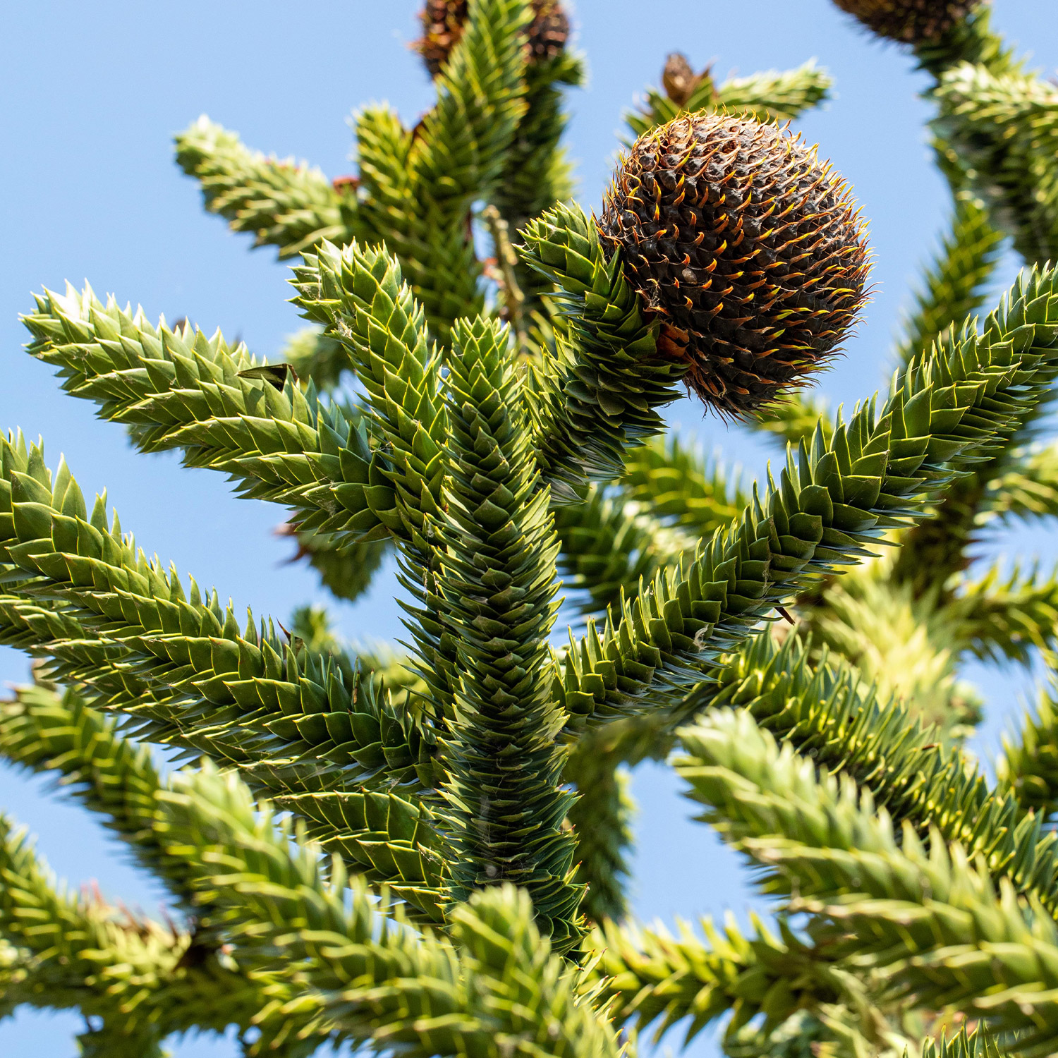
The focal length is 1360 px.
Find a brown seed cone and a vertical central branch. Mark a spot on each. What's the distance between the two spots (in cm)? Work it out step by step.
Brown seed cone: at (738, 253), depth ≈ 70.0 cm
Vertical central branch: at (501, 641), depth ≈ 66.6 cm
Gap across the image ≈ 23.2 cm
Depth gap = 70.0 − 66.6 = 3.4 cm
Straight-line distance = √(gap across the image² + depth gap²) = √(23.2² + 3.4²) = 23.4 cm
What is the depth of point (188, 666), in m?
0.694
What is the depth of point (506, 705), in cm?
66.7
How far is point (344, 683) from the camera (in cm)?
73.0
